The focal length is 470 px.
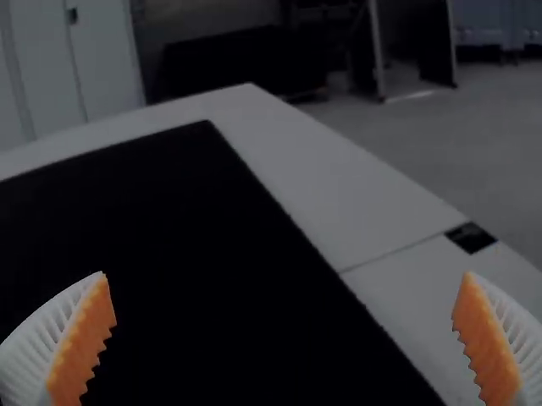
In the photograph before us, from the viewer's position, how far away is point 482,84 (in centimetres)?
368.6

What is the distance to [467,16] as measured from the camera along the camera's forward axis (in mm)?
3677

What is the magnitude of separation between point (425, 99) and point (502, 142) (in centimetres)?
93.5

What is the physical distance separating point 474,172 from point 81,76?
2.664 m

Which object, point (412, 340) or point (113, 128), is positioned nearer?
point (412, 340)

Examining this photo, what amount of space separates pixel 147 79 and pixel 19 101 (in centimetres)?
115.6

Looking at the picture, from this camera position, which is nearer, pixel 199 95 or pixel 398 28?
pixel 199 95

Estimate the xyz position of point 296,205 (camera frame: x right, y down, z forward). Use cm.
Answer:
(2.3, -0.7, 56.6)

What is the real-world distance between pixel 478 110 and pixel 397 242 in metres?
3.119

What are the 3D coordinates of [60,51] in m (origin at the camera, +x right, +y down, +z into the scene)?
(-1.542, -1.145, 2.806)

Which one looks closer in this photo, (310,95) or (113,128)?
(113,128)

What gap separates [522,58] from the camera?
4.456m

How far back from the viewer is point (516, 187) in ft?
7.022

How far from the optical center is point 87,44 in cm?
287.2

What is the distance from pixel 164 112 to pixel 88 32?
2.371 meters

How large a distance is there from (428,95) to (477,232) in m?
3.328

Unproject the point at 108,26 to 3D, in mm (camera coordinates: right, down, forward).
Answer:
(-1192, -1311, 2871)

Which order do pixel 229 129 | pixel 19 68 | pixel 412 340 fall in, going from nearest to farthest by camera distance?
pixel 412 340
pixel 229 129
pixel 19 68

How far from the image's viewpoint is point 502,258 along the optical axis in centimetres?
42.5

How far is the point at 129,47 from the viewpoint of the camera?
118.55 inches

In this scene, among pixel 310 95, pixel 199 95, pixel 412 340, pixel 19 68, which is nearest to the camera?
pixel 412 340

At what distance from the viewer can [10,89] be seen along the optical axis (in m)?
2.757

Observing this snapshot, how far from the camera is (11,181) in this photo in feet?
2.474
